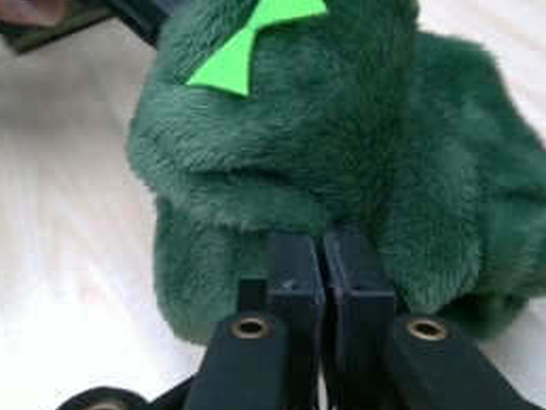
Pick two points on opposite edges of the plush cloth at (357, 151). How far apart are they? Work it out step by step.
True size ≈ 10.1 cm
Edge pixels: (130, 157), (544, 147)
Size in the image = sqrt((544 - 130)^2 + (157 - 147)^2) = 414 px
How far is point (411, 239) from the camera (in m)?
0.098
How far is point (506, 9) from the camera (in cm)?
25.4
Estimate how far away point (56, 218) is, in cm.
21.7
